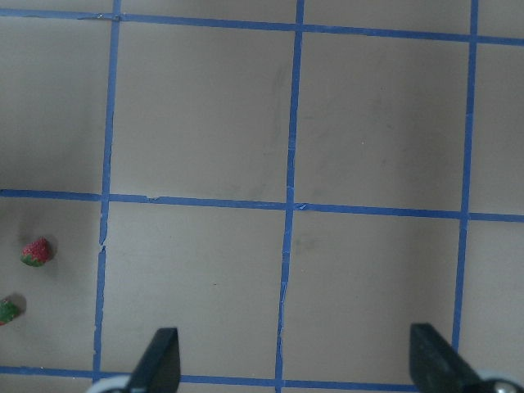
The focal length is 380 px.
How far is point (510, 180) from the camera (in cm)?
51.2
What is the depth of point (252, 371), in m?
0.509
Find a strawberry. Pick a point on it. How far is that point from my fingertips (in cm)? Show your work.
Where the fingertips would meet: at (292, 334), depth ≈ 16.0 cm
Strawberry: at (35, 253), depth ≈ 47.3 cm
Forward = object depth - fingertip depth = 47.3 - 16.0 = 31.3 cm
Right of the fingertips ≈ -29.6 cm
Down from the fingertips ≈ 1.2 cm
Straight-line distance = √(forward² + right² + down²) = √(31.3² + (-29.6)² + 1.2²) = 43.1 cm
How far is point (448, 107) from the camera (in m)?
0.509
